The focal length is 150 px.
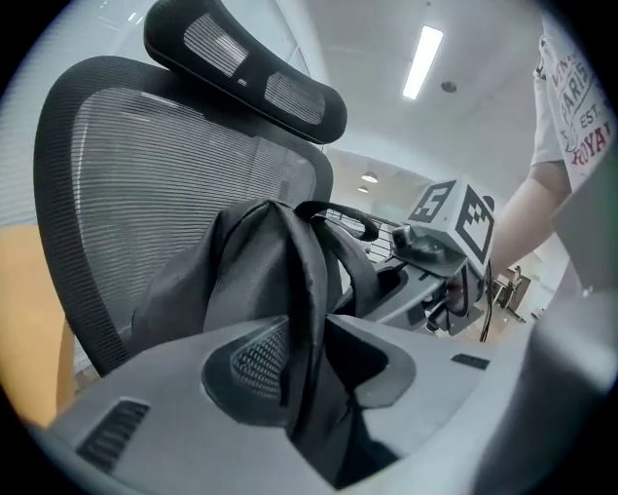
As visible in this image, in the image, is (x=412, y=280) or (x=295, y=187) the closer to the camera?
(x=412, y=280)

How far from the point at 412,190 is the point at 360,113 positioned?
2.504 meters

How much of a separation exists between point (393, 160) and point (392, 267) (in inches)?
128.73

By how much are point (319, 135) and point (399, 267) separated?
0.909ft

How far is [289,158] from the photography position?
285 mm

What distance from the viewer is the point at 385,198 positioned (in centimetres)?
381.5

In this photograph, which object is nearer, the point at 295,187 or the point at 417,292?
the point at 417,292

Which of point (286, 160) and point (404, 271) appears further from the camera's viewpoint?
point (286, 160)

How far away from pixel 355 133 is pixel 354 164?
3.838ft

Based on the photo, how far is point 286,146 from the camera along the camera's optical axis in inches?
10.58

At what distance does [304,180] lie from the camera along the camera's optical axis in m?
0.329

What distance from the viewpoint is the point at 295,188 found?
0.321 meters

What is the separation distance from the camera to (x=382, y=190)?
148.21 inches

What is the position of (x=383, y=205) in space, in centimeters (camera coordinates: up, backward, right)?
(122.6, -389.9, 217.1)

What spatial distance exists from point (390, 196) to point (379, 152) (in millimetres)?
1657

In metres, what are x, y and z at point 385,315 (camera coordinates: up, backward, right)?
(-0.058, -0.111, 0.065)

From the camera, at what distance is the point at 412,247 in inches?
5.37

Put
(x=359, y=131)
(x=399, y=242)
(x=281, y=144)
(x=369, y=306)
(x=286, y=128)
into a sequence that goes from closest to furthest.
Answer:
(x=369, y=306)
(x=399, y=242)
(x=286, y=128)
(x=281, y=144)
(x=359, y=131)

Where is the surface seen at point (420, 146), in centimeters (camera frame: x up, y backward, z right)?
(201.0, -215.8, 223.6)

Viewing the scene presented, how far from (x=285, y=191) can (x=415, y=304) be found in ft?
0.987

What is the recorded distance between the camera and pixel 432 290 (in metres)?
0.097

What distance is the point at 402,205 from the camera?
374.0 cm

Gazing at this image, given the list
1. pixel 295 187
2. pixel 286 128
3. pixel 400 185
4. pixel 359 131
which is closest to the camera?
pixel 286 128
